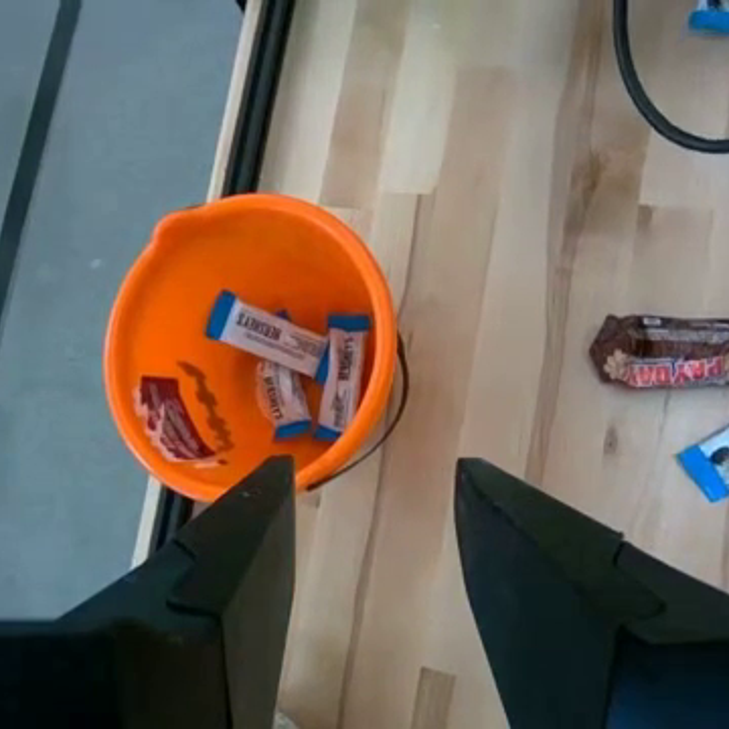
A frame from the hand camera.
[request] Horizontally speaking, is the orange basket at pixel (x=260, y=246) right of the tool tip? Answer yes or no.
[reply] no
[request] Estimate depth: the orange basket. I need it in cm. Leave out the unit.
[reply] 39.9
